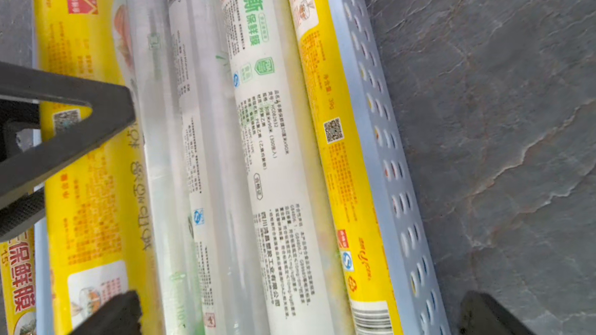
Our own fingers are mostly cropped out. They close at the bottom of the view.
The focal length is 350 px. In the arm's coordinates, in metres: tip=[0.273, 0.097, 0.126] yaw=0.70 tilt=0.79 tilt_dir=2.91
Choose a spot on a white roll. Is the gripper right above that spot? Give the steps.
White roll: pixel (234, 307)
Where the gripper would land: (381, 262)
Gap right in the image ≈ -0.082 m
Gap up in the image ≈ -0.032 m
Image right, in the arm's axes = (cos(yaw), sin(yaw)) = (cos(0.70), sin(0.70)) = (0.765, 0.644)
Image up, in the arm's axes = (-sin(yaw), cos(yaw)) = (-0.644, 0.765)
Move = gap right × image right + gap up × image up = -0.082 × (0.765, 0.644) + (-0.032) × (-0.644, 0.765) = (-0.042, -0.077) m
New position = tip + move = (0.273, 0.097) + (-0.042, -0.077) = (0.231, 0.020) m
Distance to move = √((-0.042)² + (-0.077)²) = 0.088 m
Lined up (within 0.02 m)? 0.088 ≥ 0.02, so no
